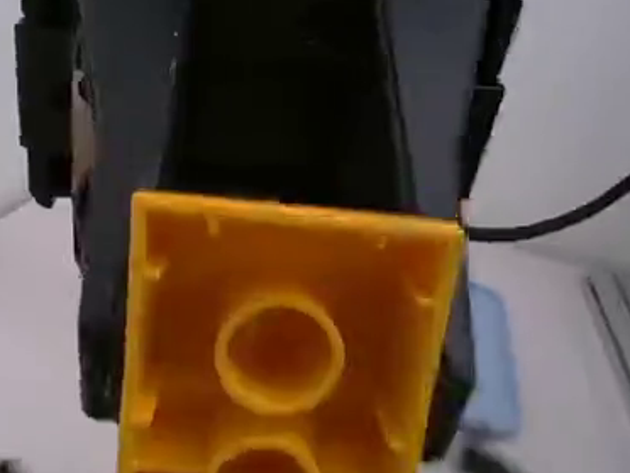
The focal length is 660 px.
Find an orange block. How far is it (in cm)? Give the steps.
Pixel: (287, 324)
Edge pixels: (121, 420), (422, 438)
Apparent span = √((422 − 121)² + (438 − 420)²) = 302 px
True span ≈ 2.9 cm
Distance = focal length × true span / apparent span = 660 × 2.9 / 302 = 6.3 cm
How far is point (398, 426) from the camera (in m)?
0.07
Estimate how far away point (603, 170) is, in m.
0.83
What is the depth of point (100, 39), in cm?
9.4
